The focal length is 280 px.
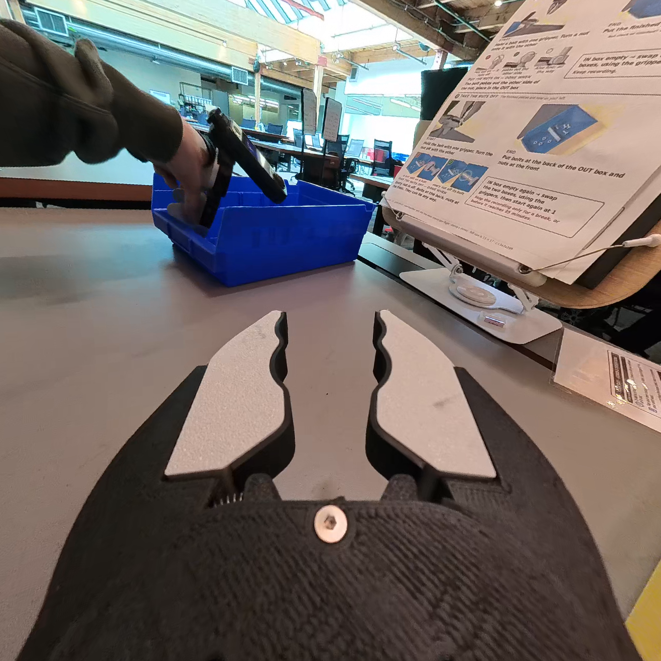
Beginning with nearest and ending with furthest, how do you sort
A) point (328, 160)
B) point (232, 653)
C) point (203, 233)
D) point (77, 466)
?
point (232, 653), point (77, 466), point (203, 233), point (328, 160)

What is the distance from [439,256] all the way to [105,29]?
7475 millimetres

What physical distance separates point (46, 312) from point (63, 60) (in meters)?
0.220

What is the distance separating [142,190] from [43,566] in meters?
0.653

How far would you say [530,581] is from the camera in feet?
0.143

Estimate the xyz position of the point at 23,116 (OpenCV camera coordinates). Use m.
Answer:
(-0.257, -0.179, 0.232)

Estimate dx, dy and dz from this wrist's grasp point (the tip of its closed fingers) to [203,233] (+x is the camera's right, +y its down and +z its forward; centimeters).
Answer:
(-19.6, -14.1, 28.2)

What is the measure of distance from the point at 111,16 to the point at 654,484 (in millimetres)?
7641

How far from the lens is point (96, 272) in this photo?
0.346m

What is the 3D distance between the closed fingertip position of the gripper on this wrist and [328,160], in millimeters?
3678

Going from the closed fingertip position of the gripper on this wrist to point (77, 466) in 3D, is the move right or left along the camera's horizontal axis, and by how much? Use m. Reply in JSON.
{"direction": "left", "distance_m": 0.147}

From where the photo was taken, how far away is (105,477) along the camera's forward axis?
6.0 cm

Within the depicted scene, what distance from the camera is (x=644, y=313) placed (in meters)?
1.524

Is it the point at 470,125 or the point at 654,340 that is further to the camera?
the point at 654,340

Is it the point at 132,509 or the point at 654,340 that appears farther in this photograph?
the point at 654,340

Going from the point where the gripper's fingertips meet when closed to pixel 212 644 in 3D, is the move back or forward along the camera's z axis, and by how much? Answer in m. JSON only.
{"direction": "back", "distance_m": 0.107}

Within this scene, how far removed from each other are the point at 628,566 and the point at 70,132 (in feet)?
1.749

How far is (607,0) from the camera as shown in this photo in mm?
311

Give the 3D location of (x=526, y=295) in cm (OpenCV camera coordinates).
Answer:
(27.4, -4.9, 38.9)

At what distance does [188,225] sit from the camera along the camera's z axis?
0.384 m

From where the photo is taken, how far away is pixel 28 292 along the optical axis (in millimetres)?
290

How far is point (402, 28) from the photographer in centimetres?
488.4

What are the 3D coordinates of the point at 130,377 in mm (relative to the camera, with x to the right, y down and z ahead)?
(-159, 37, 221)

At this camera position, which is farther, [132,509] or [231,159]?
[231,159]

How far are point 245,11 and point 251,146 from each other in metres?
7.087

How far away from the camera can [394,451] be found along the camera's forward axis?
6.9 centimetres

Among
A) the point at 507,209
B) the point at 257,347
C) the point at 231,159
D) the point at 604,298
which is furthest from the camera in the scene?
the point at 231,159
